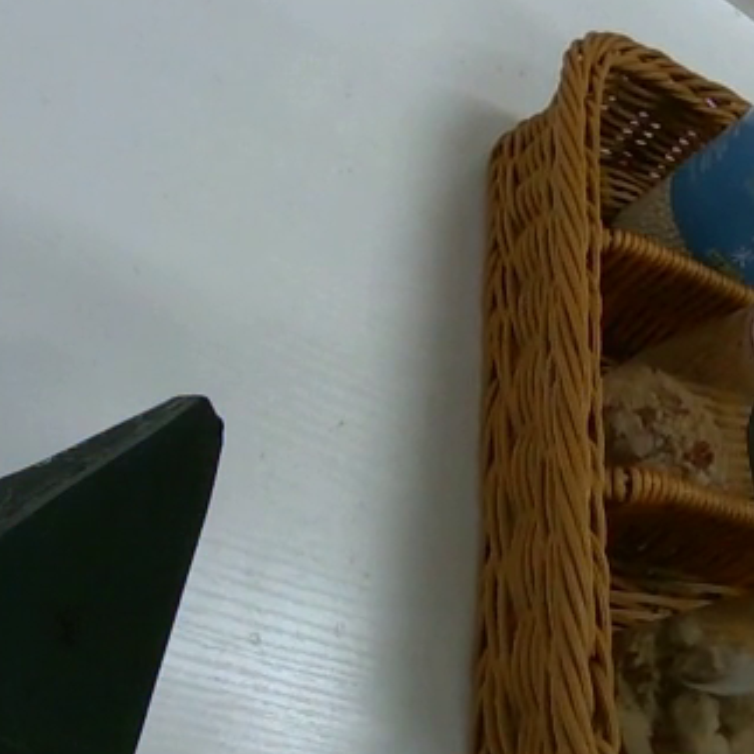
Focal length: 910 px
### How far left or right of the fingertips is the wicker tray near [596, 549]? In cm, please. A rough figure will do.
3 cm to the right

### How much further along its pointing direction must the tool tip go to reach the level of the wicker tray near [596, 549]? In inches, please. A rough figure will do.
1 in

